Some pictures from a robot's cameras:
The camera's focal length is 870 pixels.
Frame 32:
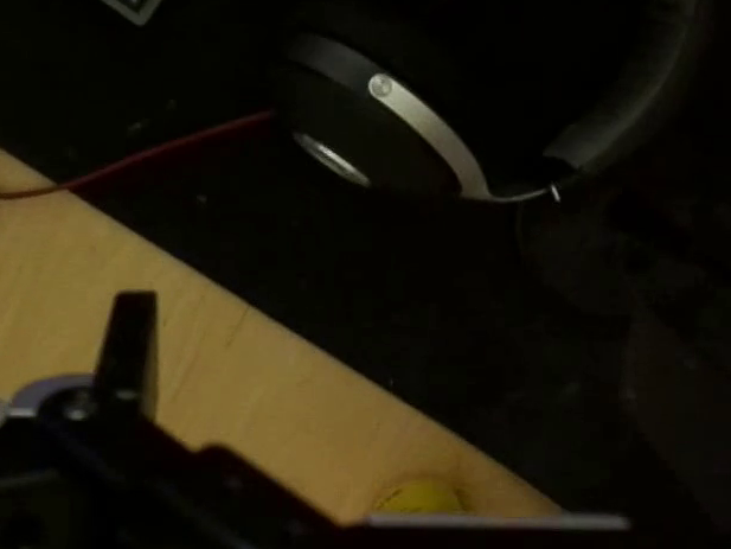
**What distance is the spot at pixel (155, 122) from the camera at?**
In this image, the depth of the spot at pixel (155, 122) is roughly 0.437 meters.

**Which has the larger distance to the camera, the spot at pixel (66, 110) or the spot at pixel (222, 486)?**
Out of the spot at pixel (66, 110) and the spot at pixel (222, 486), the one further from the camera is the spot at pixel (66, 110).

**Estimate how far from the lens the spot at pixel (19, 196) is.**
Measured from the camera, the spot at pixel (19, 196) is 0.435 meters away.

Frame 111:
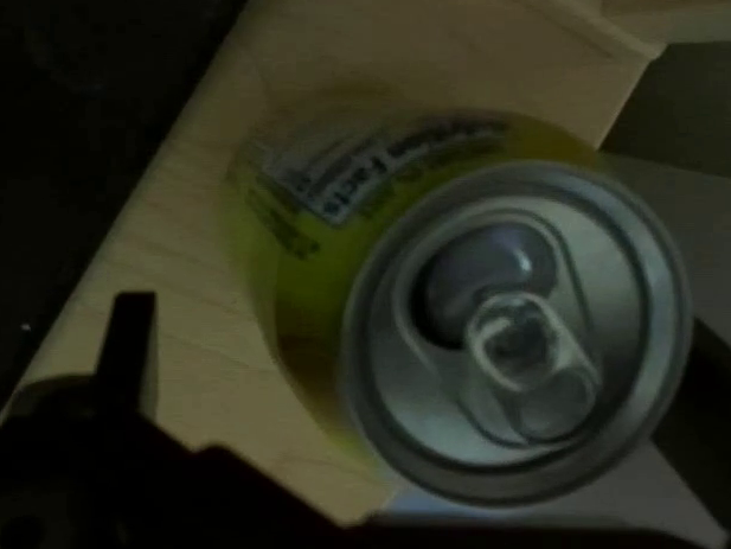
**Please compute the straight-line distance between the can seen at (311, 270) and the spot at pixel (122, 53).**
Taking depth into account, the can seen at (311, 270) and the spot at pixel (122, 53) are 0.111 meters apart.

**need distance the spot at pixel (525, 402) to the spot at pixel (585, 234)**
Taking depth into account, the spot at pixel (525, 402) and the spot at pixel (585, 234) are 0.025 meters apart.

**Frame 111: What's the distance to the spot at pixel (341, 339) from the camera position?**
The distance between the lens and the spot at pixel (341, 339) is 0.126 meters.

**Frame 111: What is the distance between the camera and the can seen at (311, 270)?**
The z-distance from the camera to the can seen at (311, 270) is 0.134 meters.

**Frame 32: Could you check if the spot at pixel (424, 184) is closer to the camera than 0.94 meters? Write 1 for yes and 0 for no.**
1

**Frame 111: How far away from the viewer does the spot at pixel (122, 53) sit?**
The depth of the spot at pixel (122, 53) is 0.214 meters.

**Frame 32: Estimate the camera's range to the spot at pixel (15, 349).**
The estimated depth of the spot at pixel (15, 349) from the camera is 0.467 meters.

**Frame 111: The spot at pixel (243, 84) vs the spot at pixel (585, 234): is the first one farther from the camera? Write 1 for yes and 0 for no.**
1

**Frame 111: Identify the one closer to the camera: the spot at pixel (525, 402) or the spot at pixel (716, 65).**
Of the spot at pixel (525, 402) and the spot at pixel (716, 65), the shallower in depth is the spot at pixel (525, 402).

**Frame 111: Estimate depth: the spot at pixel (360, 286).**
The photo places the spot at pixel (360, 286) at a depth of 0.124 meters.

